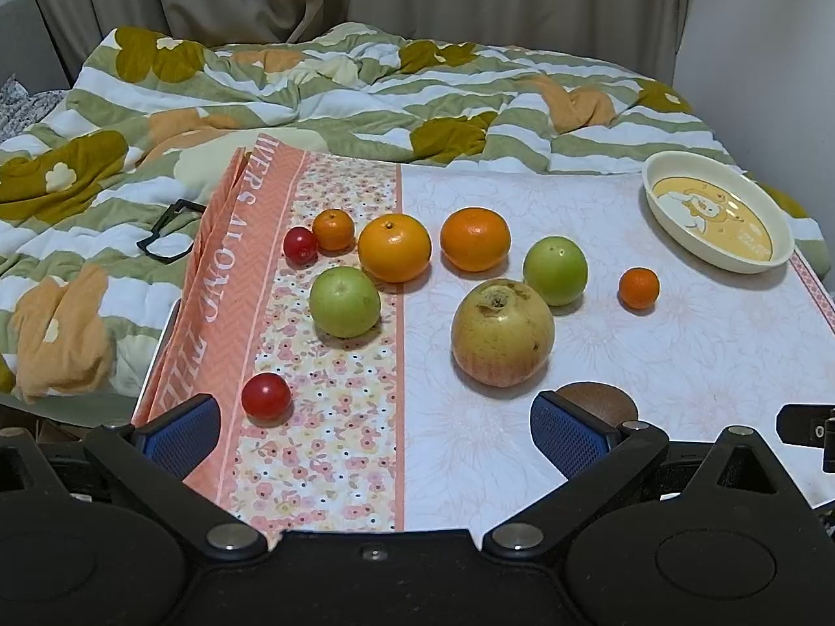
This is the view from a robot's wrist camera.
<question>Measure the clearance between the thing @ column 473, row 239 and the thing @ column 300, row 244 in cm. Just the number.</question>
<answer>10.6</answer>
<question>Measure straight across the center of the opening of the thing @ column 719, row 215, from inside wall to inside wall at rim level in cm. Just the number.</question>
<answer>19.1</answer>
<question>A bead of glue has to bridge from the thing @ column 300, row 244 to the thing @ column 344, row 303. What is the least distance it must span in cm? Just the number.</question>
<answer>6.1</answer>
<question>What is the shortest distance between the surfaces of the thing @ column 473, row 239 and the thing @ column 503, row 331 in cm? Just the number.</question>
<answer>6.4</answer>
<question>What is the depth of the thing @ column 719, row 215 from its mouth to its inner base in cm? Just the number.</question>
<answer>2.9</answer>
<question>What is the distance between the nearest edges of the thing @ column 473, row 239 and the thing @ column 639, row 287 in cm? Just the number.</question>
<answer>9.9</answer>
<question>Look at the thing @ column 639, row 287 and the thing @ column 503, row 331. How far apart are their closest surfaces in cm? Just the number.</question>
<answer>10.6</answer>
